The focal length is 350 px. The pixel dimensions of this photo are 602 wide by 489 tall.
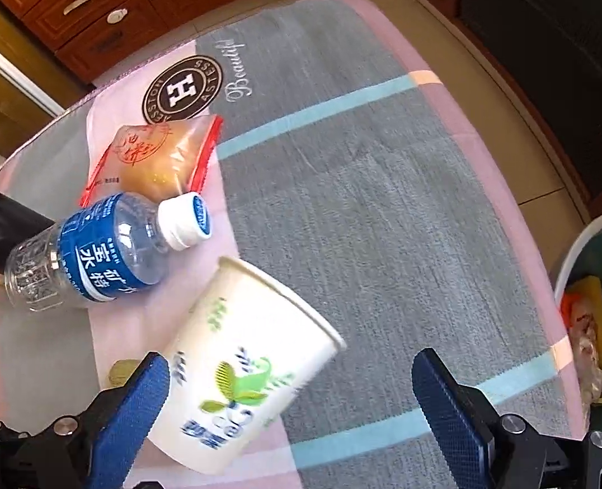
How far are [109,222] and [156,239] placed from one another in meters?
0.03

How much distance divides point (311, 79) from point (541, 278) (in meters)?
0.21

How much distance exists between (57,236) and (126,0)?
1163 millimetres

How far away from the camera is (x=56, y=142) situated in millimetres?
306

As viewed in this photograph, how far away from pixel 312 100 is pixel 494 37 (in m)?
0.72

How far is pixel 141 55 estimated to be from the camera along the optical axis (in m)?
1.08

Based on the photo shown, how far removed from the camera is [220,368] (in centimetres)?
12.9

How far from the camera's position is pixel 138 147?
21.8 cm

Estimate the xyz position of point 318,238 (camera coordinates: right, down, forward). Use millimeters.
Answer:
(10, -4, 202)

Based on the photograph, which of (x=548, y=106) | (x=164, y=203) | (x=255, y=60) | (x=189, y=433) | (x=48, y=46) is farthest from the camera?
(x=48, y=46)

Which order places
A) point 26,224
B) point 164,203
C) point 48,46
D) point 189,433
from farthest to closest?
point 48,46 → point 26,224 → point 164,203 → point 189,433

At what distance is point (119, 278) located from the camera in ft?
0.57

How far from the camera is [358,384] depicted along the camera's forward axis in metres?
0.17

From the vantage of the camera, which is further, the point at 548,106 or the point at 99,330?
the point at 548,106

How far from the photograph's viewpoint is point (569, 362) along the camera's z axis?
14.3 cm

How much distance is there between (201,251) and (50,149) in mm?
265

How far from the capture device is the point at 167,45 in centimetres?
108.2

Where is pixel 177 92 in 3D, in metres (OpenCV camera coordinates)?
(-0.111, -0.140, 0.278)

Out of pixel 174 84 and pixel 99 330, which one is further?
pixel 174 84

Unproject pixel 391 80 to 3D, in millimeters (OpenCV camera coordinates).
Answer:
(67, -121, 228)

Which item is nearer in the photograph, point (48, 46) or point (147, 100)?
point (147, 100)

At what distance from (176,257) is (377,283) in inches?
5.15

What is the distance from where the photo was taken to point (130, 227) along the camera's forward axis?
0.18m
